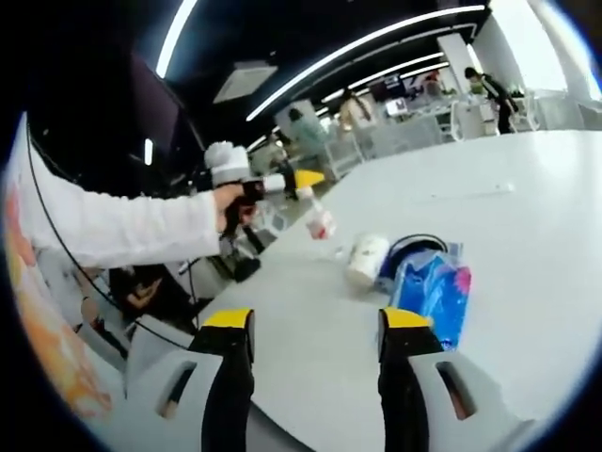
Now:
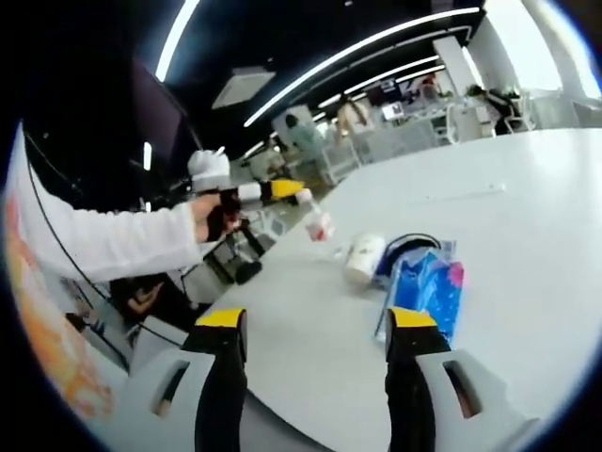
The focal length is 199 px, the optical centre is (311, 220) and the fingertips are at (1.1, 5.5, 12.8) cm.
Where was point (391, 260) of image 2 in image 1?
[395, 262]
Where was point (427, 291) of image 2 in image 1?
[433, 297]
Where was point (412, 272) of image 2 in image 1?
[417, 276]
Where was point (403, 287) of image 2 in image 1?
[408, 292]
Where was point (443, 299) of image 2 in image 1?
[449, 306]
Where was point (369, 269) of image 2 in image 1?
[372, 272]
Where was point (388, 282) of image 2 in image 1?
[392, 286]
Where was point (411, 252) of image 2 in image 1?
[416, 255]
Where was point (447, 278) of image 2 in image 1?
[454, 283]
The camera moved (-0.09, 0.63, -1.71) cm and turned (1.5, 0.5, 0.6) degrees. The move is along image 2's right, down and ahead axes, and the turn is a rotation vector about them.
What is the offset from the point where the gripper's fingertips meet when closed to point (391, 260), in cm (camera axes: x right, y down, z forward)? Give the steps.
Match in image 1: (395, 262)
Lens distortion: small
With the camera's turn undone = (395, 262) rotated by (-1.5, -0.5, -0.6) degrees = (394, 266)
Disparity in y = 266 - 260 = 6 px, too small to triangulate
Depth by eye ≈ 34.4 cm
Right of the camera ≈ 14.8 cm
Down from the camera ≈ 7.4 cm
From the fingertips = (right, down, depth) - fingertips = (14.8, 7.4, 34.4) - (1.1, 5.5, 12.8) = (13.7, 1.9, 21.6) cm
Would the fingertips close on that exact spot? no
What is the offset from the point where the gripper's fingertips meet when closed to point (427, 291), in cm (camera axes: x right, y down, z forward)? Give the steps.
Match in image 1: (433, 297)
Lens distortion: too large to triangulate
Depth by eye ≈ 22.0 cm
Right of the camera ≈ 15.3 cm
Down from the camera ≈ 9.4 cm
From the fingertips = (right, down, depth) - fingertips = (15.3, 9.4, 22.0) - (1.1, 5.5, 12.8) = (14.2, 3.9, 9.2) cm
Would the fingertips close on that exact spot? no
